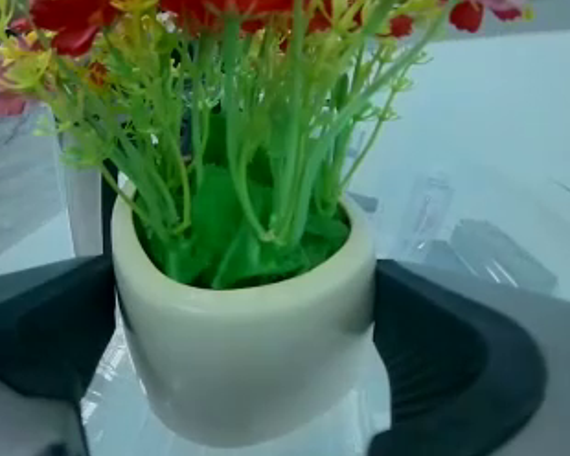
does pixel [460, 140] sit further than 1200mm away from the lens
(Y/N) N
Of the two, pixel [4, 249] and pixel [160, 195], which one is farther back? pixel [4, 249]
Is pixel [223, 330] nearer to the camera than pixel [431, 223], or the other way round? pixel [223, 330]
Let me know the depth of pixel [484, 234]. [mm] 701
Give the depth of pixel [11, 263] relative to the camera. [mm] 335
